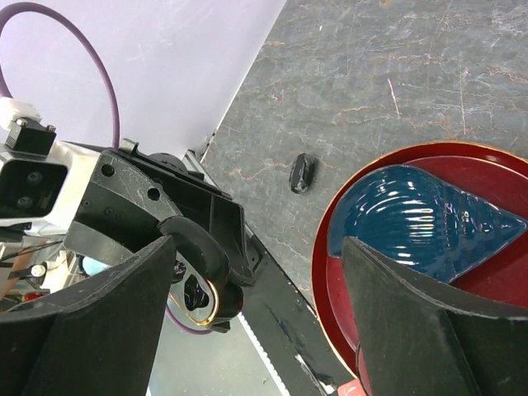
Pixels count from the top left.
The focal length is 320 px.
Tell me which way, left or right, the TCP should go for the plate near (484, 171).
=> Right, no doubt.
